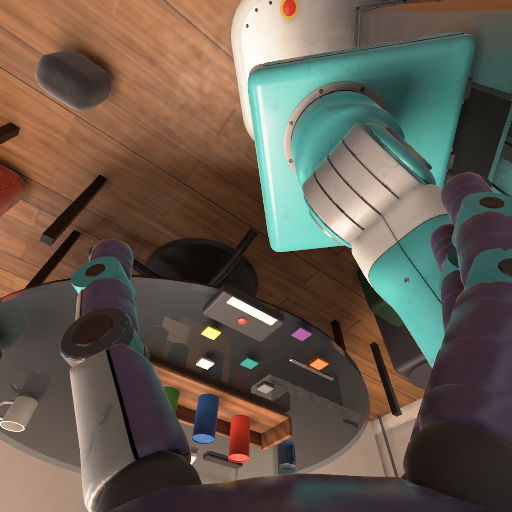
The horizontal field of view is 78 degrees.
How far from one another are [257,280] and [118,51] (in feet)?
3.84

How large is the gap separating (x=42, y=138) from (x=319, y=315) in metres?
1.63

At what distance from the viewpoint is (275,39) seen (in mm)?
864

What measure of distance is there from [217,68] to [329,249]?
3.110 feet

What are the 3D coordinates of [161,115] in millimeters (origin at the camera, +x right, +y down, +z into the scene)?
(-365, -543, 1222)

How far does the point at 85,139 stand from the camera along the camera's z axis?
1.28 meters

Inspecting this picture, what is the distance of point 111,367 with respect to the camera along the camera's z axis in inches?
2.75

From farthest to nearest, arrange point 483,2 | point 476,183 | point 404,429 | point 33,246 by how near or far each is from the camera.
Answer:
1. point 404,429
2. point 33,246
3. point 483,2
4. point 476,183

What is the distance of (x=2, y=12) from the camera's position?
3.385ft

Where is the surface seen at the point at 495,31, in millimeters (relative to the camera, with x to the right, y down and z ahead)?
(267, -250, 352)

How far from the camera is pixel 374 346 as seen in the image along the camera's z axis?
2045 mm

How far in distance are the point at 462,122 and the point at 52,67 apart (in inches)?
43.03

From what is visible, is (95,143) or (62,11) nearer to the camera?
(62,11)

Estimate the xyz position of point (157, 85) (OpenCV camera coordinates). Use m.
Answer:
(-0.361, -0.625, 1.158)

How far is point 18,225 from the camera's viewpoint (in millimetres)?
1542

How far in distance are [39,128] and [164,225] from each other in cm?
61.6

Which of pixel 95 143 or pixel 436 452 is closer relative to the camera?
pixel 436 452

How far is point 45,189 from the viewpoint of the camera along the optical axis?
142.2cm

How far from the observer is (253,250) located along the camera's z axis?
1.62m

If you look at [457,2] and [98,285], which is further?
[457,2]

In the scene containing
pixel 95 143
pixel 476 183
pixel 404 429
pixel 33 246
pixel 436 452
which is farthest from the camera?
pixel 404 429

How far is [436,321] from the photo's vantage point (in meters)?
0.21

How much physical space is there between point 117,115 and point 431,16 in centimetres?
110.9
